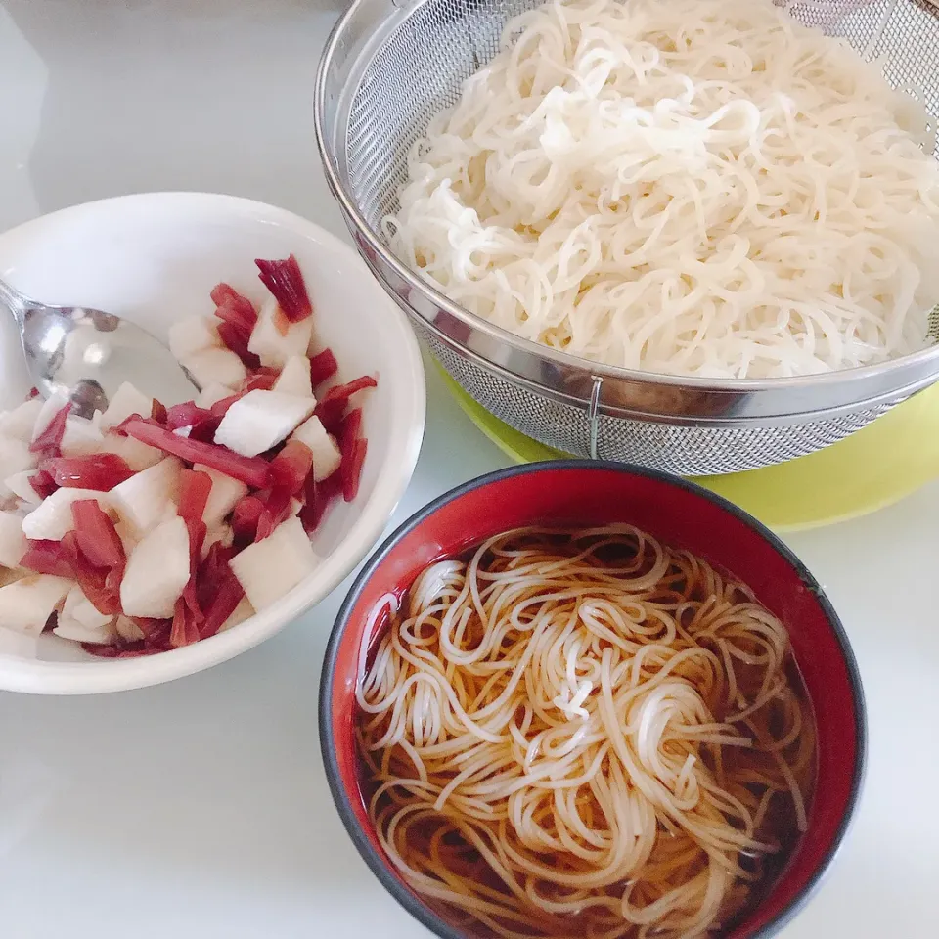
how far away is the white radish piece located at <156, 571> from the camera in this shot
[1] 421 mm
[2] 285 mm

[2]

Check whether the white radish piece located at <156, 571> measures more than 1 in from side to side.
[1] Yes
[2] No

[2]

